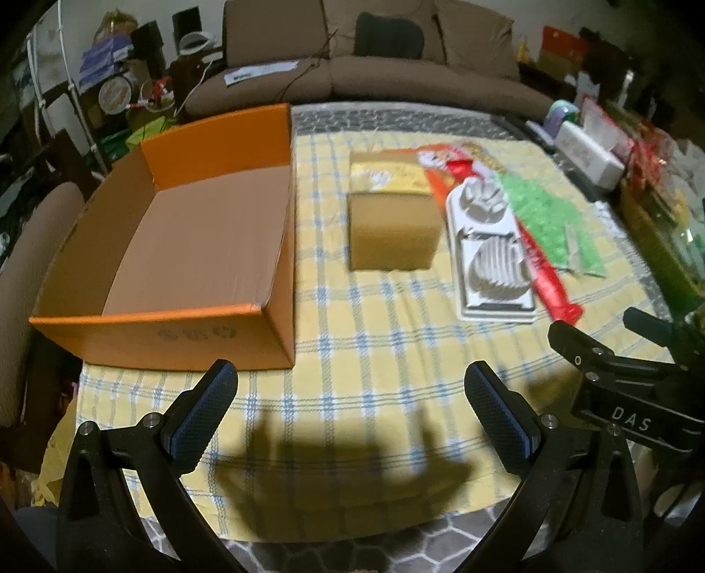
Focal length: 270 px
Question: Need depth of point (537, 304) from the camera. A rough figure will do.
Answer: The camera sees point (537, 304) at a depth of 231 mm.

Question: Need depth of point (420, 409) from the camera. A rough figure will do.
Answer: The camera sees point (420, 409) at a depth of 177 mm.

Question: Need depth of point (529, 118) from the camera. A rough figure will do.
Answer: The camera sees point (529, 118) at a depth of 936 mm.

